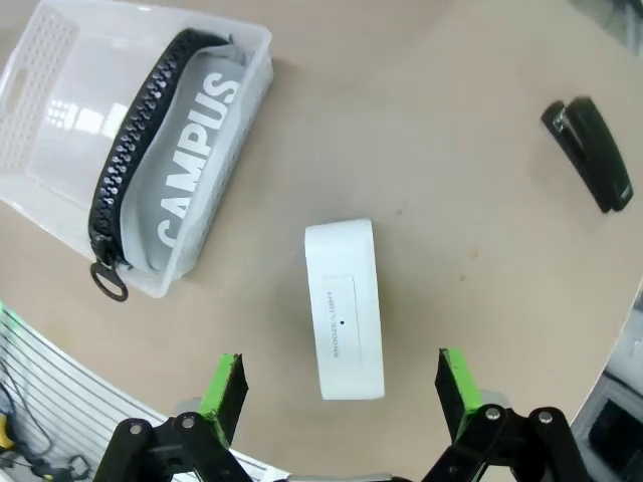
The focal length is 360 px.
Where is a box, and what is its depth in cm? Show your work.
Pixel: (345, 306)
Edges: (312, 314), (379, 308)
Apparent size = √((379 - 312)² + (314 - 308)²) = 67 px
True size ≈ 4.6 cm
Distance from the camera = focal length · true size / apparent size = 360 · 4.6 / 67 = 24.7 cm
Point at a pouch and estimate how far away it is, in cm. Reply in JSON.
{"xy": [186, 161], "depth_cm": 27.1}
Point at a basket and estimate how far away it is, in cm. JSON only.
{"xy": [56, 71], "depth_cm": 30.8}
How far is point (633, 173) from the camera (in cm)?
28.3
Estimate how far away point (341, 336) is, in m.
0.25
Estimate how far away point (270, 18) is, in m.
0.30
